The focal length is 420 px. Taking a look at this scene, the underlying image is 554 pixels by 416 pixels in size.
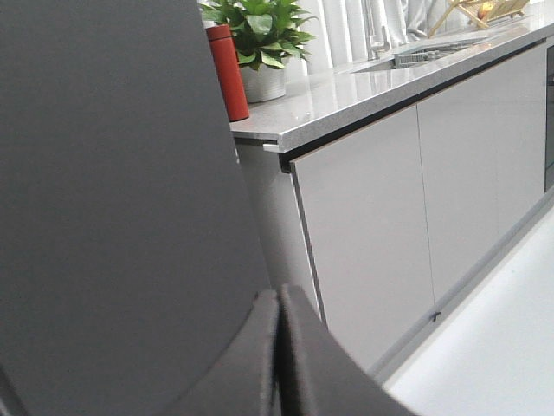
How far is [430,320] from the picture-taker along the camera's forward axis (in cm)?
156.9

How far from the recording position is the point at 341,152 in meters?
1.045

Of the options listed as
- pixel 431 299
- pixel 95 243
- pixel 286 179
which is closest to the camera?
pixel 95 243

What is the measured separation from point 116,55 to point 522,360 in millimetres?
1422

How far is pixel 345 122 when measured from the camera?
3.357 feet

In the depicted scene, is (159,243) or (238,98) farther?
(238,98)

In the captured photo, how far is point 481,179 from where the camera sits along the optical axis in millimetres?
1641

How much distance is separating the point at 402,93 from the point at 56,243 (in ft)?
3.054

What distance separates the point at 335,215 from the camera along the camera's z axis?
106.2cm

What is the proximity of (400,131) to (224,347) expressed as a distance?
79.5 centimetres

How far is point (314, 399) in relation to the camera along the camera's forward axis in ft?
0.214

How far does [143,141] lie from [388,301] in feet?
3.175

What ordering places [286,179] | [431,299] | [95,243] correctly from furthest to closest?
[431,299] > [286,179] > [95,243]

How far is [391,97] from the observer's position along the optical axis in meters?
1.120

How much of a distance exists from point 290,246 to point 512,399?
0.803 metres

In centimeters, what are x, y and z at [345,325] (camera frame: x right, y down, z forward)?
(17.9, 34.5, 116.0)

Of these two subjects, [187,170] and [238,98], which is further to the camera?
[238,98]

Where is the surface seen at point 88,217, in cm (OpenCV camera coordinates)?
(-24.6, 2.3, 54.7)

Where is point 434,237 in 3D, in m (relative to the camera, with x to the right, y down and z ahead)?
(0.531, 0.130, 1.461)

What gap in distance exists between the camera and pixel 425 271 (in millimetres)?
1454

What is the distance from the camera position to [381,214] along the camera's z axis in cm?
120.9

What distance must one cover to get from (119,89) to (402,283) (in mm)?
1079

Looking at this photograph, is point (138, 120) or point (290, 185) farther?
point (290, 185)
